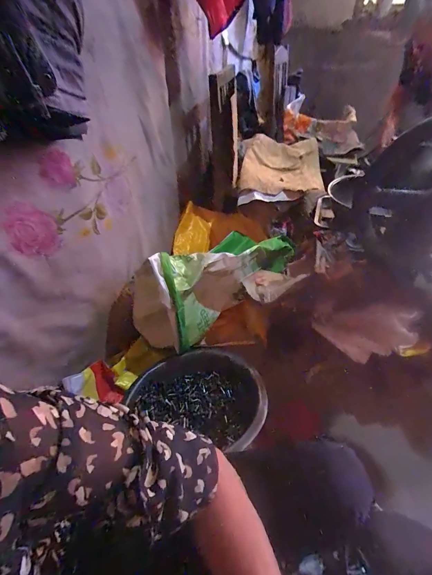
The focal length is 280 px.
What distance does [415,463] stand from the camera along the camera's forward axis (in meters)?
0.908

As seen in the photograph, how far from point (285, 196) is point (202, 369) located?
0.764 metres

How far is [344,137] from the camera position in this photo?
151.8 cm

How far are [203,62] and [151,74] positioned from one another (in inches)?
21.81

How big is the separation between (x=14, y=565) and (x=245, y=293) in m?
0.876

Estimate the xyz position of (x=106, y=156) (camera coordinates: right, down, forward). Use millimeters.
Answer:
(-287, -343, 721)

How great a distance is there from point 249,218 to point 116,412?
111.4 centimetres

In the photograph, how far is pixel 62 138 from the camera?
572mm

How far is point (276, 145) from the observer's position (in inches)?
55.81

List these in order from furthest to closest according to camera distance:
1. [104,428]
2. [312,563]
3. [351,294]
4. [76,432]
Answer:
[351,294] → [312,563] → [104,428] → [76,432]

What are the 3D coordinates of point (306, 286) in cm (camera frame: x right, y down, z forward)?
(32.3, -0.4, 98.8)

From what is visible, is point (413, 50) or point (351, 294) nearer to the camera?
point (351, 294)

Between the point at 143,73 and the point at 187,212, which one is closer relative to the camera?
the point at 143,73

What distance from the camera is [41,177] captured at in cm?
56.4

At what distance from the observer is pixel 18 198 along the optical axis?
527 mm

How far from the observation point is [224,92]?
3.810 feet

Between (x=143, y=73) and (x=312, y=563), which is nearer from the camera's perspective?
(x=312, y=563)

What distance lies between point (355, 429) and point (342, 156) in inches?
50.46

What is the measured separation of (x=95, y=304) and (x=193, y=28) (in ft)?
4.057

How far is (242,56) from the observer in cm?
186.8

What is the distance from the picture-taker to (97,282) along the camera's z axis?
0.786 meters

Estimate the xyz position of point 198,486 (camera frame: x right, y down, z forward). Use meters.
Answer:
(-0.017, 0.190, 0.264)

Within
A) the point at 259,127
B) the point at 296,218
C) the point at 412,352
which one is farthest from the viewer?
the point at 259,127
